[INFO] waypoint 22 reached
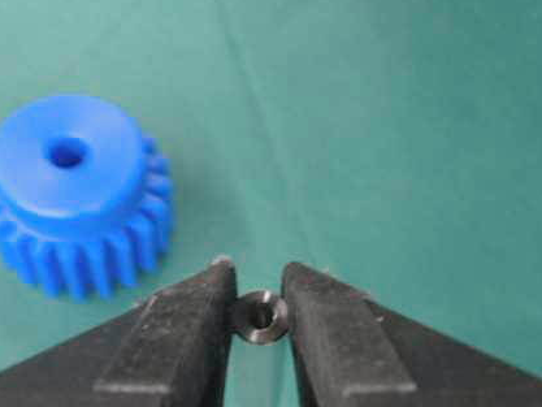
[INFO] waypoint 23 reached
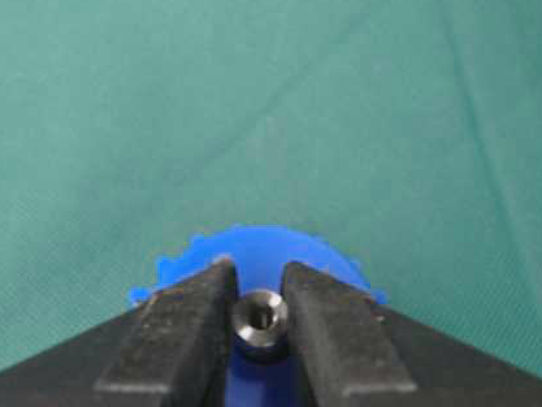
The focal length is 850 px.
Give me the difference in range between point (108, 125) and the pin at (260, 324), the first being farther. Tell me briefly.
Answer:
Roughly 10 centimetres farther from the camera.
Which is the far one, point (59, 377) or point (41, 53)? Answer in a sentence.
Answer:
Point (41, 53) is deeper.
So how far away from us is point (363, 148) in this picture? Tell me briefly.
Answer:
Around 25 centimetres.
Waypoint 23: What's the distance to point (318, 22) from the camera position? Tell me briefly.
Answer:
About 27 centimetres from the camera.
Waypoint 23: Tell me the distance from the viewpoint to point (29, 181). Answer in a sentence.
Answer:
The camera is 23 centimetres from point (29, 181).
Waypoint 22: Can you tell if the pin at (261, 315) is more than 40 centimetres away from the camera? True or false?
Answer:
False
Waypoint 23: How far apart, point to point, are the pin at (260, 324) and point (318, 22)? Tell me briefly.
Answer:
About 15 centimetres, straight-line.
